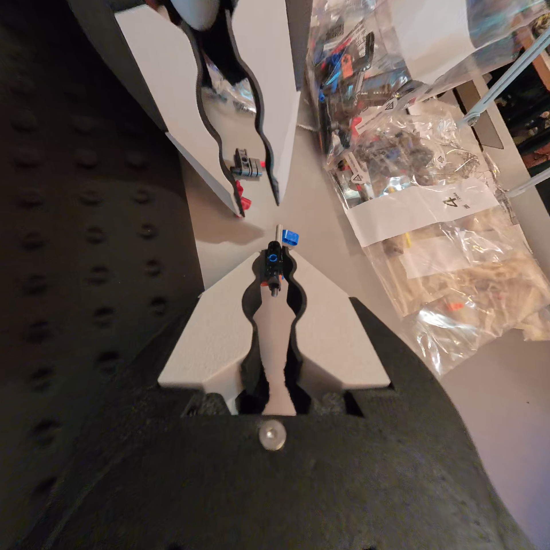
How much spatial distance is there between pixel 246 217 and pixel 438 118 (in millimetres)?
275

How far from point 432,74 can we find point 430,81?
1.2cm

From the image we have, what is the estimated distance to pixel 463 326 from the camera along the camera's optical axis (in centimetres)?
20.6

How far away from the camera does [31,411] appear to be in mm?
95

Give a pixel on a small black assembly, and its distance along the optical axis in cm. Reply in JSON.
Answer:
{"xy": [273, 263], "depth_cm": 13.3}

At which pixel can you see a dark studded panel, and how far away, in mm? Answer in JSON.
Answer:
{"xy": [89, 208], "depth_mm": 121}

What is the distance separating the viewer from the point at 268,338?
6.45 inches

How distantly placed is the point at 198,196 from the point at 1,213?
0.10m

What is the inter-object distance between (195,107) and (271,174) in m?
0.05

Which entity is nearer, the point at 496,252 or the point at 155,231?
the point at 155,231

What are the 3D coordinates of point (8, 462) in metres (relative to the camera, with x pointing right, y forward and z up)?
(-0.103, 0.089, -0.073)

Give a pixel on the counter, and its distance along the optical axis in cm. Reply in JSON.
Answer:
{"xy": [312, 223], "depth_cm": 20.8}

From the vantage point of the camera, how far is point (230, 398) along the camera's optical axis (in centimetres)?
7.4

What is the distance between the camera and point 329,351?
2.85 inches

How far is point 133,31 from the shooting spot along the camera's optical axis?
9.3 centimetres

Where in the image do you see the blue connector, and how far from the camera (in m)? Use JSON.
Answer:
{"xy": [290, 237], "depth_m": 0.186}

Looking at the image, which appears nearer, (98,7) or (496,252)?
(98,7)

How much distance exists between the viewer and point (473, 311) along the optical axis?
0.698ft

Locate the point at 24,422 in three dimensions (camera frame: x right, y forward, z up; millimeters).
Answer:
(-101, 94, -60)

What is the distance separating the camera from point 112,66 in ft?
0.32

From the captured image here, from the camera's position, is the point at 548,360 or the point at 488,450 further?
the point at 548,360
